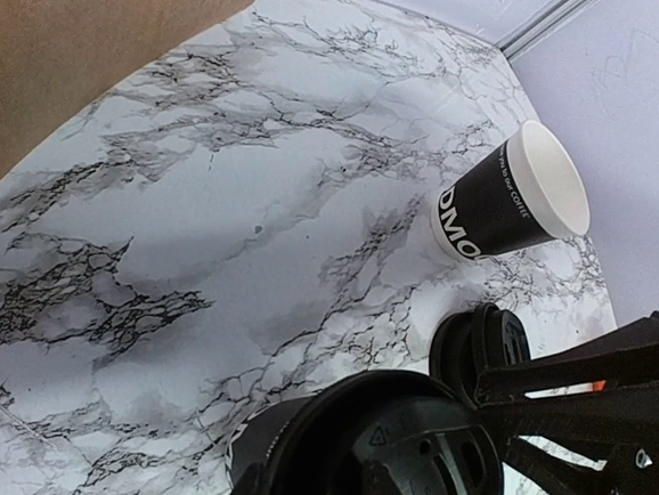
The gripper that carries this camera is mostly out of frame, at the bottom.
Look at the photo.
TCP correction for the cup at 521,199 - 0.135 m right; 0.041 m up
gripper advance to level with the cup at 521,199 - 0.160 m
